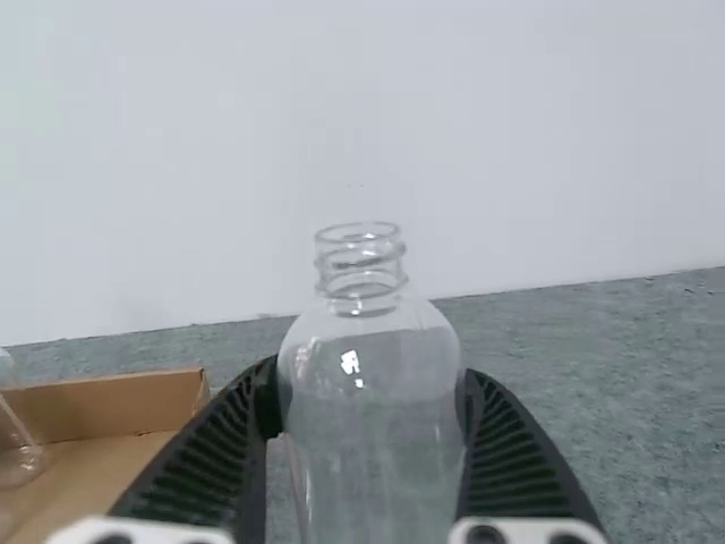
[INFO] pixel (238, 247) distance to camera: 0.51 m
[INFO] pixel (49, 234) camera distance: 0.47 m
[INFO] farthest of pixel (36, 204) and pixel (69, 436): pixel (36, 204)
[INFO] closest to lens, pixel (472, 220) or pixel (221, 121): pixel (221, 121)
[INFO] pixel (82, 40) z-depth: 0.41 m
[INFO] 3D distance between pixel (49, 234) and pixel (82, 40): 0.18 m
